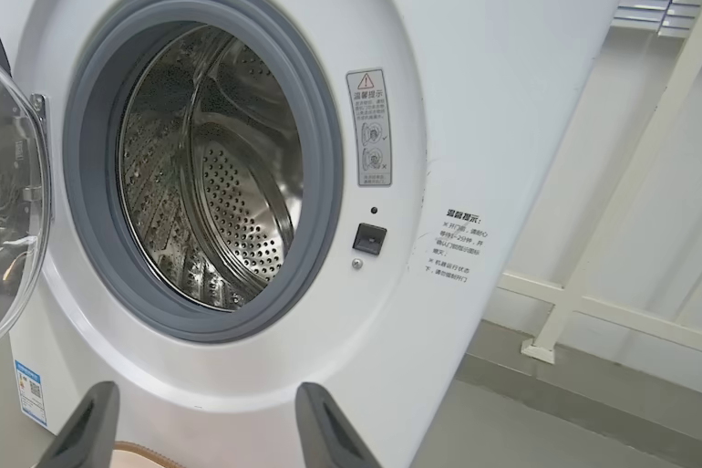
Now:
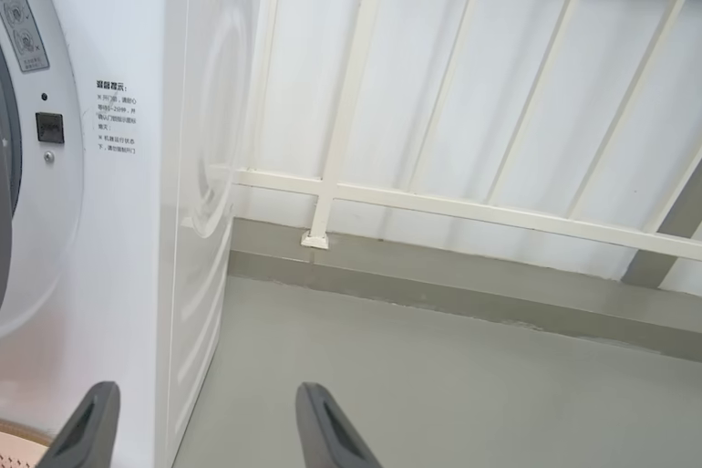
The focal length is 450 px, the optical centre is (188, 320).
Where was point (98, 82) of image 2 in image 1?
[450, 211]
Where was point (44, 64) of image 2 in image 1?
[386, 181]
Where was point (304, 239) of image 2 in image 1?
[526, 347]
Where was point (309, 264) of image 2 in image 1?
[530, 377]
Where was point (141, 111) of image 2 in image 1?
[488, 245]
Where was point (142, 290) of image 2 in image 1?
[418, 412]
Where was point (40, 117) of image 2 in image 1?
[362, 227]
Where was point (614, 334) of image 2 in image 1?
out of view
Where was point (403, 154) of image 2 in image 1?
[671, 277]
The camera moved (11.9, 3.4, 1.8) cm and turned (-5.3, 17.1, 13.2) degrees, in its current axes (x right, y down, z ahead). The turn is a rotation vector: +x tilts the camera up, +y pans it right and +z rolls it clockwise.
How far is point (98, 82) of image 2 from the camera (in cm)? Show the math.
Match in image 1: (450, 211)
Lens distortion: small
Without the rotation = (450, 211) rotated by (5.3, -17.1, -13.2) degrees = (266, 142)
Parallax in x = 266 - 98 = 168 px
Pixels from centre = 266 - 188 = 78 px
Depth = (focal length * move right - pixels from centre * move ahead) / parallax = (450 * 11.9 - 78 * 1.8) / 168 = (5355 - 140.4) / 168 = 5214.6 / 168 = 31.0 cm
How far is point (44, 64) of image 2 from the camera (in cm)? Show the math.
Match in image 1: (386, 181)
Lens distortion: small
Without the rotation = (386, 181) rotated by (5.3, -17.1, -13.2) degrees = (206, 120)
Parallax in x = 206 - 44 = 162 px
Pixels from centre = 206 - 188 = 18 px
Depth = (focal length * move right - pixels from centre * move ahead) / parallax = (450 * 11.9 - 18 * 1.8) / 162 = (5355 - 32.4) / 162 = 5322.6 / 162 = 32.9 cm
